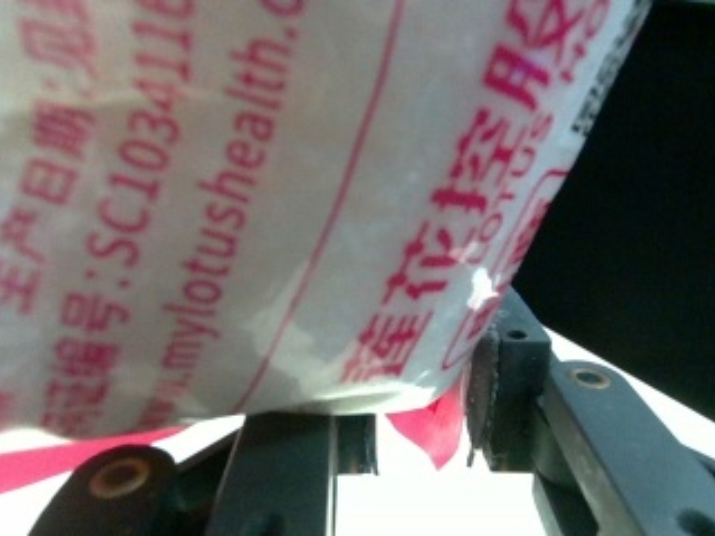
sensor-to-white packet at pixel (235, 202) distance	4.8 cm.
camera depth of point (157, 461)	6.2 cm.
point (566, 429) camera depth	6.6 cm.
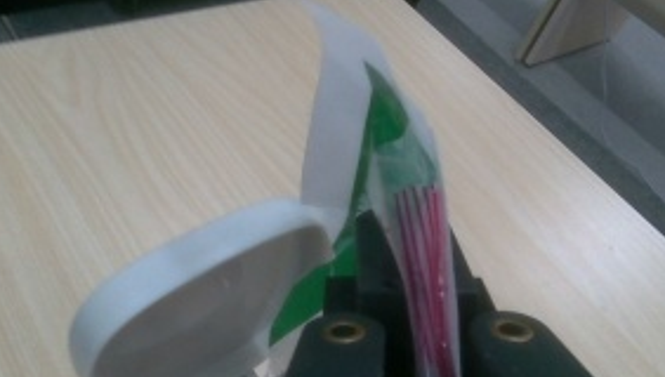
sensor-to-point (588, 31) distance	173.7 cm.
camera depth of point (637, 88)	177.2 cm.
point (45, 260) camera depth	29.6 cm.
